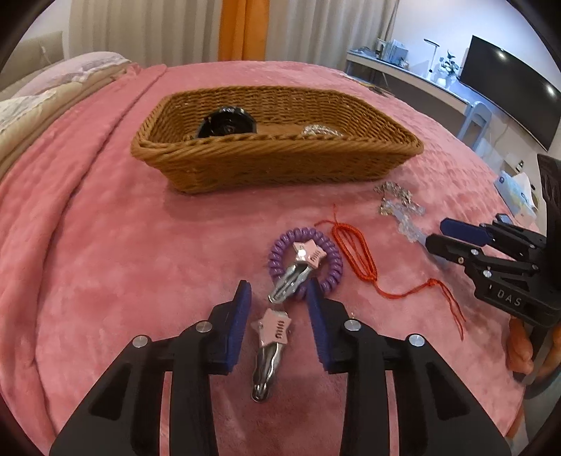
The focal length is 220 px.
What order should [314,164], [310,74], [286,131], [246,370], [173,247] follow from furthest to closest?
[310,74]
[286,131]
[314,164]
[173,247]
[246,370]

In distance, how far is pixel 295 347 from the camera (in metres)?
0.109

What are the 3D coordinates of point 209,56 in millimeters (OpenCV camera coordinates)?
(-589, -1455, 1273)

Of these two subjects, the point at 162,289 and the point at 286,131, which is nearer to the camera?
the point at 162,289

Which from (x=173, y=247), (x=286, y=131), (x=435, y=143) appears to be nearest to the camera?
(x=173, y=247)

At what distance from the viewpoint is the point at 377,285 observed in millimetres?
139

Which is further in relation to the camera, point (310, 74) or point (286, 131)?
point (310, 74)

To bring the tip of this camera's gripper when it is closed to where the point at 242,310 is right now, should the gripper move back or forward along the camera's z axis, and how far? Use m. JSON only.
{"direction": "back", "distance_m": 0.039}

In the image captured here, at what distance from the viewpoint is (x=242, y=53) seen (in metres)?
1.347

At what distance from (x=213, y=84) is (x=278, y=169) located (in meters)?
0.496

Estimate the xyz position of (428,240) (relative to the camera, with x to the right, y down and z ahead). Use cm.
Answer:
(12.9, 0.7, 15.6)

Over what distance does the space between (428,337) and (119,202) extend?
0.281m

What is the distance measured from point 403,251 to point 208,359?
167 millimetres

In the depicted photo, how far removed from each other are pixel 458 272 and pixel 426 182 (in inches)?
5.84

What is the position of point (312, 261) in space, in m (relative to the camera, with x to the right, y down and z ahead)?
(0.021, 0.019, 0.141)

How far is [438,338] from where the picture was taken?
11.2 centimetres

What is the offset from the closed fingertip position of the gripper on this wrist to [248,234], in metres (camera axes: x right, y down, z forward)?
(-0.023, -0.033, 0.026)

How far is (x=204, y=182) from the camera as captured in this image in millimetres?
167

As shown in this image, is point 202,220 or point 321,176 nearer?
point 202,220

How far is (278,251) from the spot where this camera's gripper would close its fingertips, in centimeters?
2.6

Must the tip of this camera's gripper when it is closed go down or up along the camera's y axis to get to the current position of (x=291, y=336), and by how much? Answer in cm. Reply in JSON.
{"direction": "down", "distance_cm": 2.4}

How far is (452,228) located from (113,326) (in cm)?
29.2

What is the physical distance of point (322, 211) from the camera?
0.597 ft

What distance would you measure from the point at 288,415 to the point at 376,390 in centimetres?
6.9

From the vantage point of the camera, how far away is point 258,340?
0.360 ft

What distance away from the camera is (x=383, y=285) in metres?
0.140

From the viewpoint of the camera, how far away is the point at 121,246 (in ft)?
0.435
